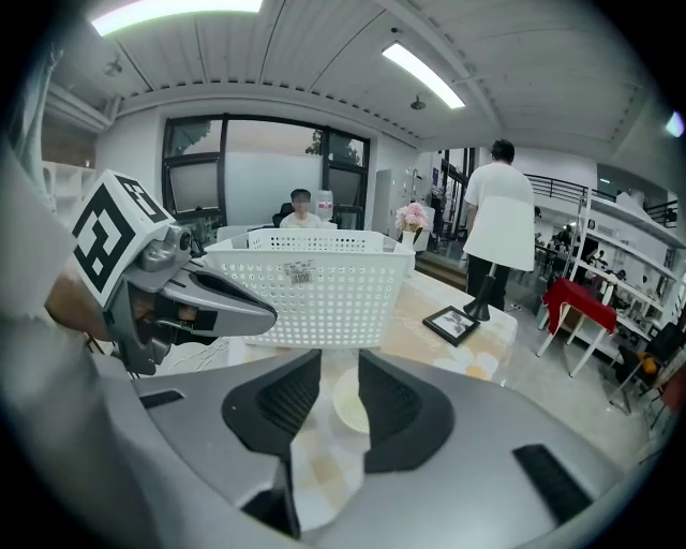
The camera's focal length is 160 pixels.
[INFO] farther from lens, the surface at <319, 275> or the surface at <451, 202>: The surface at <451, 202>.
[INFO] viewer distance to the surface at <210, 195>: 1926 millimeters.
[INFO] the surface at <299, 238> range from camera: 457 millimeters.
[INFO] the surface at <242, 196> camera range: 2142 millimeters.
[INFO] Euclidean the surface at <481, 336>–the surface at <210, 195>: 3167 millimeters.
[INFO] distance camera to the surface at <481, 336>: 348 millimeters.
